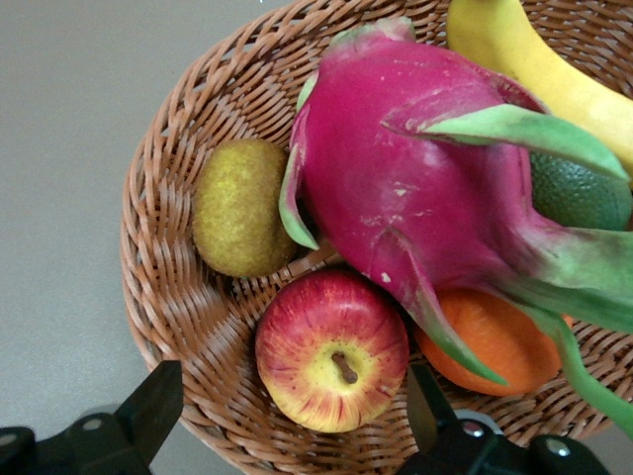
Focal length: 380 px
<question>Which way would a fan aimed from the red apple at the orange fruit near (499, 333) push the air, left or right as seen by the camera?</question>
<answer>right</answer>
<question>Would cropping away the left half of the photo leave the yellow banana in it?</question>
<answer>yes</answer>
<question>Sweeping across the picture rightward, which of the orange fruit near (499, 333) or the red apple gets touched first?</question>
<answer>the red apple</answer>
<question>If the yellow banana slid sideways at a constant speed, which way, right or left, would get it out of the photo sooner?</question>
<answer>right</answer>
